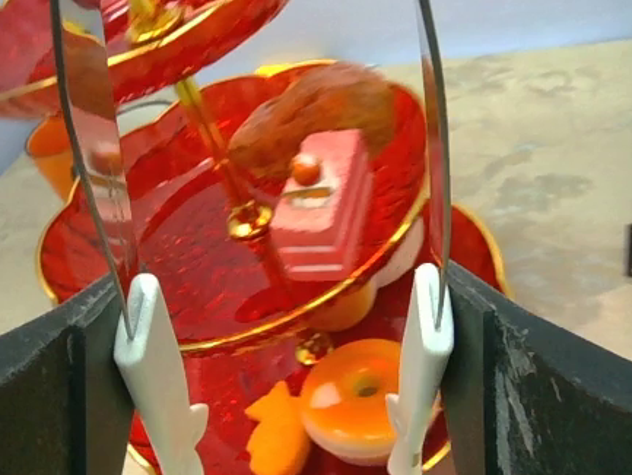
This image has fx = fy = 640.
From the look of it, the point at column 137, row 75 is 17.4 centimeters from the camera.
For the point at column 130, row 307 versus the point at column 5, row 303, closer to the camera is the point at column 130, row 307.
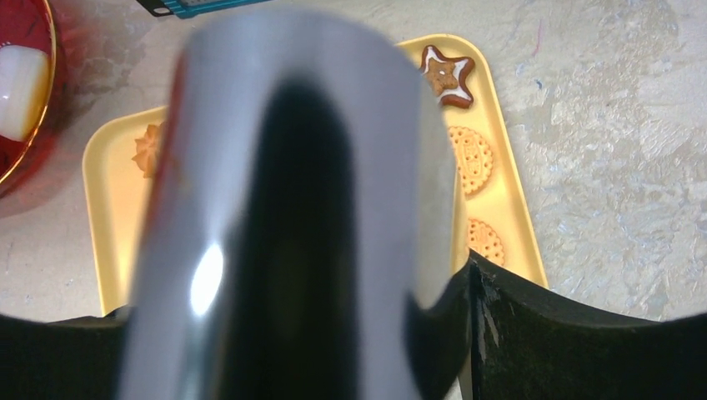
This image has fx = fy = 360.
From the look of it, the point at column 65, row 86 is 29.4 centimeters from the camera.
For the point at column 690, row 52 versus the point at column 112, row 112, closer to the camera is the point at column 690, row 52.
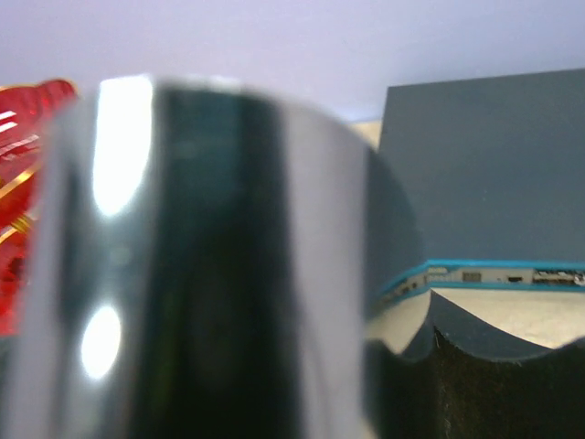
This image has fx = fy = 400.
From the look of it, the point at column 328, row 21 is 50.6 centimeters from the camera.
For the point at column 446, row 167 versus the point at column 495, row 293, closer to the camera is the point at column 495, row 293.
